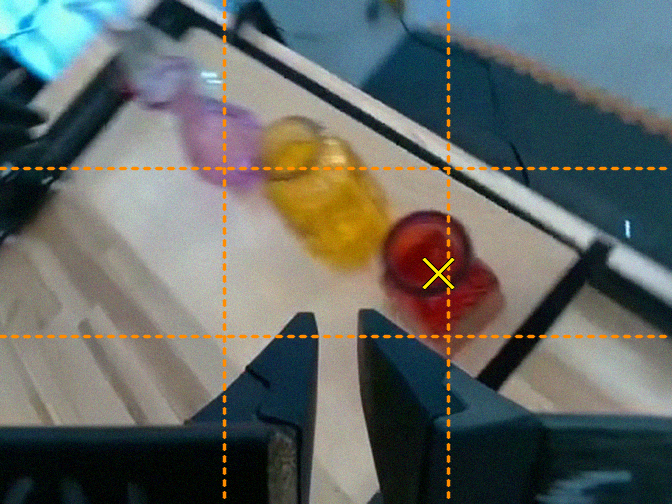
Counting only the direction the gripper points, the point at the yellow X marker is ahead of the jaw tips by 137 mm.
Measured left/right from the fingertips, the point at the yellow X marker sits 71 mm right.
